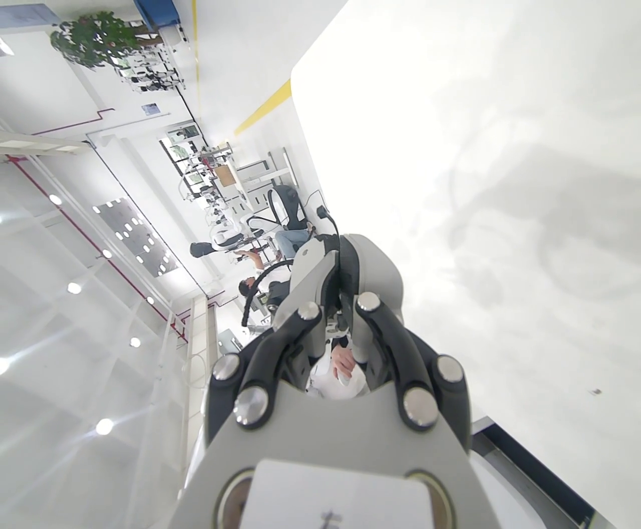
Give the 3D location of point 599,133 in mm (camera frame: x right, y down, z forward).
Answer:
(153, -67, 131)

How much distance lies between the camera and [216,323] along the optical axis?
6.072m

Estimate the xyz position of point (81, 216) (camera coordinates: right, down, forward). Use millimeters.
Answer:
(-5369, -640, 4643)

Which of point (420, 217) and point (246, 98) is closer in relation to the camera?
point (420, 217)

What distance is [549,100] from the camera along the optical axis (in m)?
0.143

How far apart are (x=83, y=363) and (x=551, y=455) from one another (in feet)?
18.701

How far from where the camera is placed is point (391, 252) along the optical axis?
1.248 ft

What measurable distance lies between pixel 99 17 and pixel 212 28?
6.961 ft

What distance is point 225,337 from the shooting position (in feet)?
19.620

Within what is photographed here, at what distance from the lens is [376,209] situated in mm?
360

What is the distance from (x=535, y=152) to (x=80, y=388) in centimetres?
559.4

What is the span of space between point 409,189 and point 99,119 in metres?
7.135

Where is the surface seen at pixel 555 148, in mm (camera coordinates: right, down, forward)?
(145, -67, 151)

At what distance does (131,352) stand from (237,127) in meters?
4.737

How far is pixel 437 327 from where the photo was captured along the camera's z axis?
367 mm

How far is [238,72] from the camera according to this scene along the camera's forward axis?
2680mm

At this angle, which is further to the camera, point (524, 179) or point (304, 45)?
point (304, 45)

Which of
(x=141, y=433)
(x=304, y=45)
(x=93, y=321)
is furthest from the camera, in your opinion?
(x=93, y=321)

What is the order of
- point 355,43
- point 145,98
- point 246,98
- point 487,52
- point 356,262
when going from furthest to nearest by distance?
point 145,98 → point 246,98 → point 355,43 → point 487,52 → point 356,262

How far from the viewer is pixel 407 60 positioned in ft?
0.682

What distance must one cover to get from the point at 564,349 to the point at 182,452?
6.195 metres

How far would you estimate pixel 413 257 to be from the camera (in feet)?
1.103
